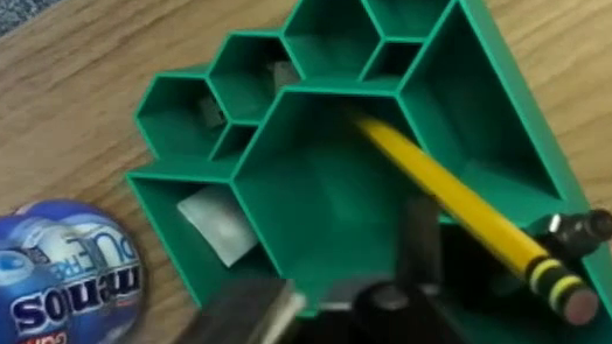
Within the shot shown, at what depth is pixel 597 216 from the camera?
0.163 m

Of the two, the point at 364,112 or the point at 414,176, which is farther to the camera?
the point at 364,112

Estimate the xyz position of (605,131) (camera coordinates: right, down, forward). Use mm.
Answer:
(94, -13, 260)

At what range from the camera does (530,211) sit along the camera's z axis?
0.196 metres

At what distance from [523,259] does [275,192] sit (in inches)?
4.05

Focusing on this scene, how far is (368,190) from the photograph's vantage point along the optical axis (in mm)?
279

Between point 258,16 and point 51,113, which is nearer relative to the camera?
point 258,16

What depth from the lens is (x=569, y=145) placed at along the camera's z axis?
26.4 cm

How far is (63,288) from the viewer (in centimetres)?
26.7

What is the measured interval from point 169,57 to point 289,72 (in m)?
0.051

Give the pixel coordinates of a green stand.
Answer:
[321,185]

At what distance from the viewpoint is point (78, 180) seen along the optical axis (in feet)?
1.036

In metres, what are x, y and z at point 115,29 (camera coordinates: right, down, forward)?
(-0.063, -0.048, 0.301)

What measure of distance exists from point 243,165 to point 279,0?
0.244ft

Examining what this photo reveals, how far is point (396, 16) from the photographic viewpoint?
240 millimetres

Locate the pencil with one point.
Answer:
(456, 198)

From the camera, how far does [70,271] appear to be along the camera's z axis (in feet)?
0.894

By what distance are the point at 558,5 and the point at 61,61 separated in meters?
0.169
